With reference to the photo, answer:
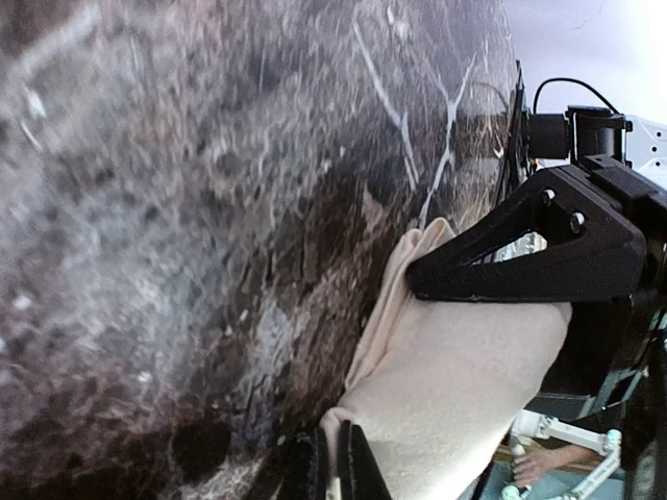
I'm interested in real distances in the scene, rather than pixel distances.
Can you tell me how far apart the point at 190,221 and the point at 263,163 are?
0.022 m

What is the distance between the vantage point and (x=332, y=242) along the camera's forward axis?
0.098 meters

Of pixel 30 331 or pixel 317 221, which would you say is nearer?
pixel 30 331

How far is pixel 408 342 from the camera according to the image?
0.116 m

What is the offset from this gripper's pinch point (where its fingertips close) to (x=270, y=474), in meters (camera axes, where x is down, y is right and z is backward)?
(0.007, -0.017, 0.008)

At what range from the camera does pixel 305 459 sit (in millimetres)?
71

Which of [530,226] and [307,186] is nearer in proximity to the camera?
[307,186]

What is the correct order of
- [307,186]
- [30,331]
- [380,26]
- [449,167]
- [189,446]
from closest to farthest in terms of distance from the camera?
[30,331]
[189,446]
[307,186]
[380,26]
[449,167]

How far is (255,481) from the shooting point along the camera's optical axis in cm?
8.0

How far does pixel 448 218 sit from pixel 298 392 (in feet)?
0.412

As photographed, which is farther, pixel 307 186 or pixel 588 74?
pixel 588 74

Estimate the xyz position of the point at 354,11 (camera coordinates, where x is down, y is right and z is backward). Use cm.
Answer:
(-7.7, 1.0, -9.7)

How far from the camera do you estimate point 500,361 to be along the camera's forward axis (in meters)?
0.099

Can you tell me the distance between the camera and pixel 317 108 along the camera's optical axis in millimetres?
87

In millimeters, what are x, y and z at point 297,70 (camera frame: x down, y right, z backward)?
(-44, -7, -80)

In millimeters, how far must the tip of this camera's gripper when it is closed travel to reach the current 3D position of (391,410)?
19

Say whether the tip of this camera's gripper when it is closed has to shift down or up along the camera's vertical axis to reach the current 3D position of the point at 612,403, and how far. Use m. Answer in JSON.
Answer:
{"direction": "down", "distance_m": 0.021}

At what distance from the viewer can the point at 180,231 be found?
0.061 meters

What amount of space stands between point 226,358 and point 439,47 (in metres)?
0.177

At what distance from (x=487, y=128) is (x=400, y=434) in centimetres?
24.4

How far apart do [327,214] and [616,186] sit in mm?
99

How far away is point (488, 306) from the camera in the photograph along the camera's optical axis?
0.109 meters

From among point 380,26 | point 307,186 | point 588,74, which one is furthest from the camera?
point 588,74

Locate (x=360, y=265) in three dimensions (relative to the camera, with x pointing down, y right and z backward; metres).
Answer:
(0.004, 0.011, -0.111)

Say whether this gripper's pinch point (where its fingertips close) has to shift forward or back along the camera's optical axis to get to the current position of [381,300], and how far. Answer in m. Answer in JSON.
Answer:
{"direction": "forward", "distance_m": 0.029}

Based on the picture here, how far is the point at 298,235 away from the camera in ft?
0.283

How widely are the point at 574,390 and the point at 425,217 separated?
0.105m
